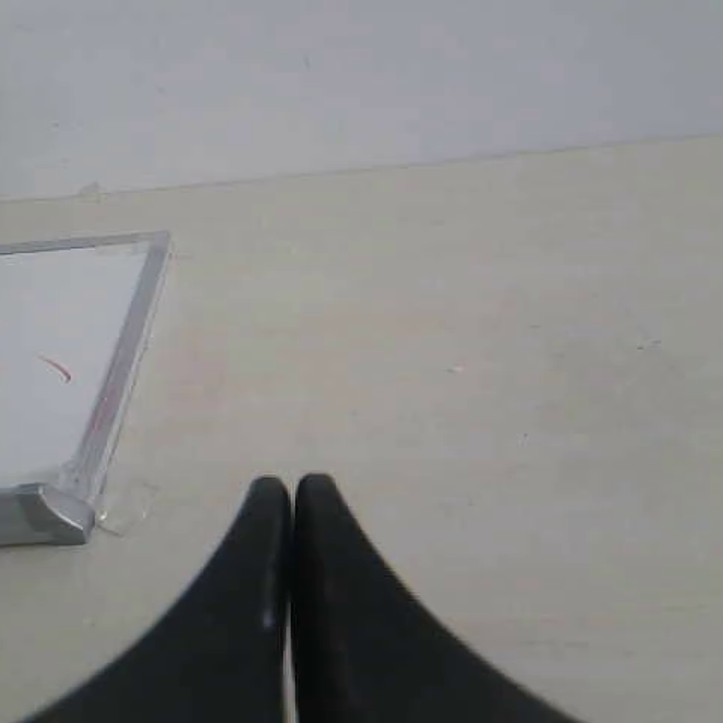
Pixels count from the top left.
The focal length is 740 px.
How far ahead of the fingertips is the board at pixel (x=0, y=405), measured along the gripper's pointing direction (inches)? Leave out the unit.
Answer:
11.7
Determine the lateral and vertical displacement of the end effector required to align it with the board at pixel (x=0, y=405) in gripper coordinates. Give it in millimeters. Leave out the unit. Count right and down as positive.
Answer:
[-171, 123]
